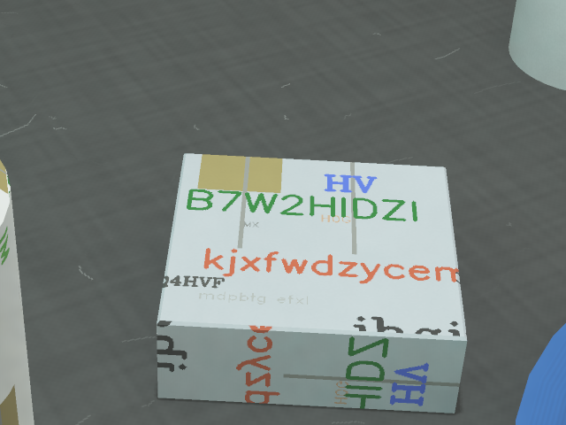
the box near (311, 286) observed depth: 355 mm
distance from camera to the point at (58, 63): 499 mm
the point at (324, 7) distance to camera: 545 mm
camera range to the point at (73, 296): 391 mm
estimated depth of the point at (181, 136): 462 mm
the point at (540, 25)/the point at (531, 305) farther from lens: the point at (540, 25)
